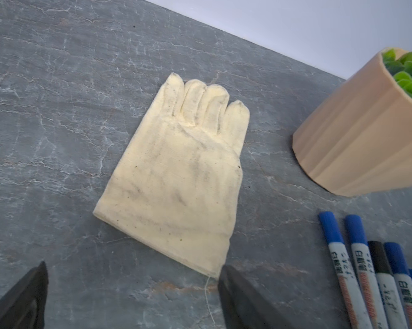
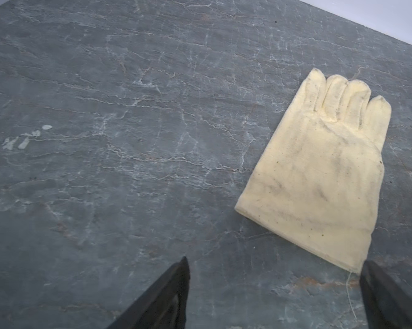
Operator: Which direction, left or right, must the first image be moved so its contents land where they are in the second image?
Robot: right
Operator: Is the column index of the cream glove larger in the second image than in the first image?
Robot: yes
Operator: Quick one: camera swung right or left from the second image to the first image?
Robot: right
